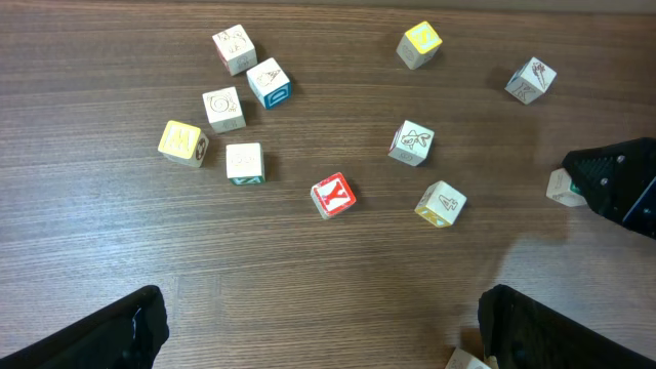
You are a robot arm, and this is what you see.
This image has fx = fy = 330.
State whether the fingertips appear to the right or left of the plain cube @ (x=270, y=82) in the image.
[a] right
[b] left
[a]
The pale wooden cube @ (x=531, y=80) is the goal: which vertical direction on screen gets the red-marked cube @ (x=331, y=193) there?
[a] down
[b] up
[b]
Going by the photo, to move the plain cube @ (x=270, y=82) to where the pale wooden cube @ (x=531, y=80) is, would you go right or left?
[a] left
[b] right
[b]
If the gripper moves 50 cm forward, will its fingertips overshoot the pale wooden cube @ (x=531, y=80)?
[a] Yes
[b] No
[a]
